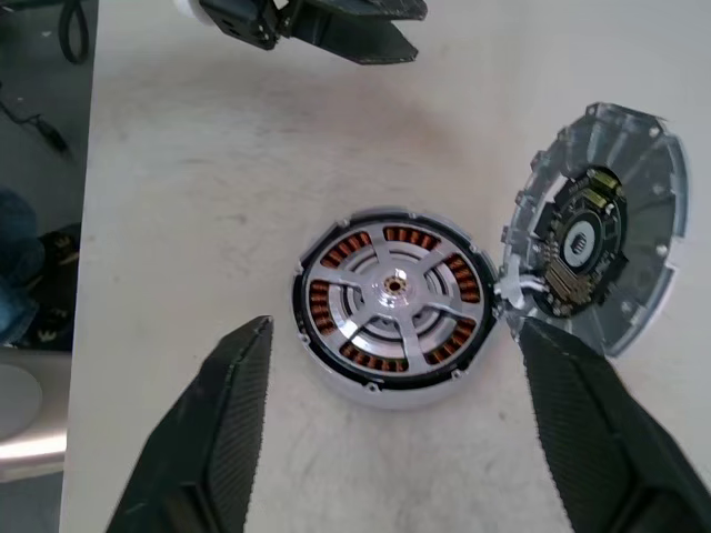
Question: Which one is more in the foreground, the lid seen at (594, 239) or the surface at (408, 158)?
Answer: the lid seen at (594, 239)

Question: how far is the lid seen at (594, 239) from the surface at (332, 119) in real life
Answer: 0.206 m

Question: Measured from the camera, is the round grey motor housing seen at (378, 393) farther than the surface at (360, 233)? Write 1 for yes and 0 for no.
Answer: 0

Question: Is it the case that the surface at (584, 239) lies farther from the camera than the surface at (204, 339)? Write 1 for yes and 0 for no.
Answer: 0

Question: What depth does the camera see the surface at (539, 189) at?
Answer: 0.166 m

Question: What's the length of the vector from the spoked rotor seen at (392, 290) to the round grey motor housing seen at (378, 393)?
Answer: 0.043 m

Question: I want the depth gap: how far behind the spoked rotor seen at (392, 290) is the surface at (332, 119)?
Answer: 0.112 m

Question: depth from camera for the surface at (467, 275)
Answer: 0.195 m

